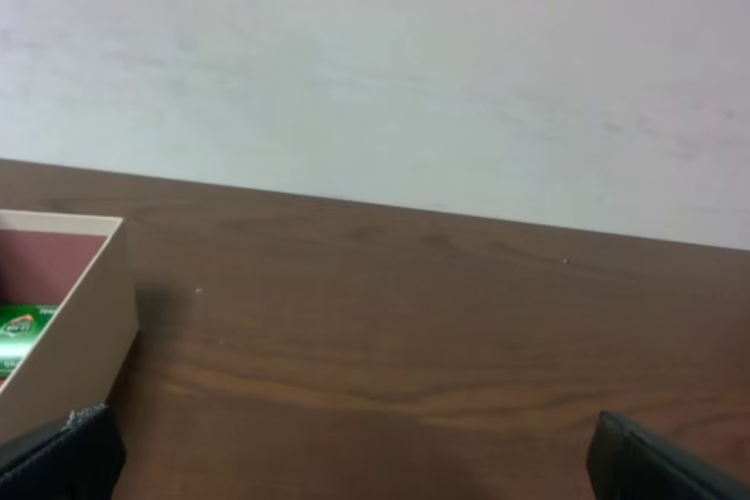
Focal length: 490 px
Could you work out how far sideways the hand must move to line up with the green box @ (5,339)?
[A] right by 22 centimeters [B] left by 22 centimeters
B
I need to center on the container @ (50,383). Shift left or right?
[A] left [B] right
A
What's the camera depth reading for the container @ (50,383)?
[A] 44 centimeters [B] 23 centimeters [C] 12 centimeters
B
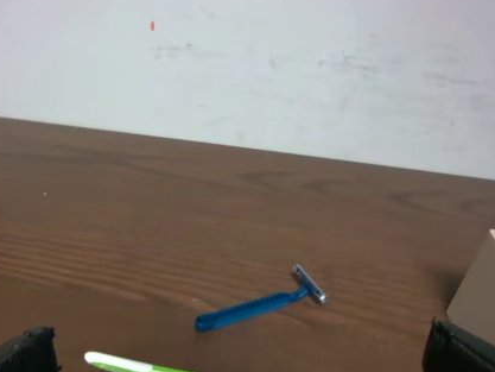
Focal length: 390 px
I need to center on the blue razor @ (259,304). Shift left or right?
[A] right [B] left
A
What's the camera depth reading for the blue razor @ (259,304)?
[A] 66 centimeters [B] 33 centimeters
B
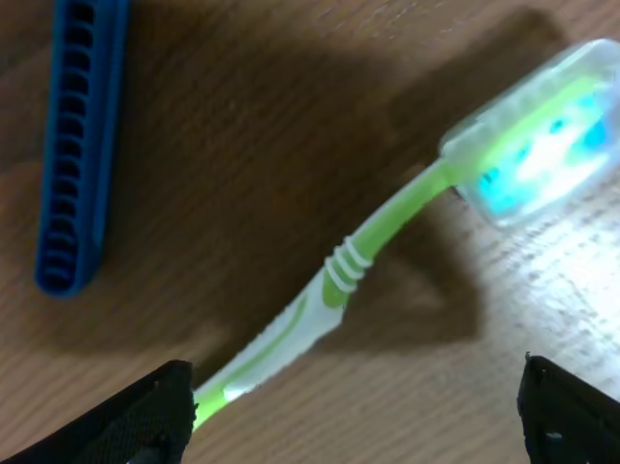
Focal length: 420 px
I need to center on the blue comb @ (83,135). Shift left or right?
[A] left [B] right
A
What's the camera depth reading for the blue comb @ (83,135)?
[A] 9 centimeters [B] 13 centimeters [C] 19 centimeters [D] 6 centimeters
A
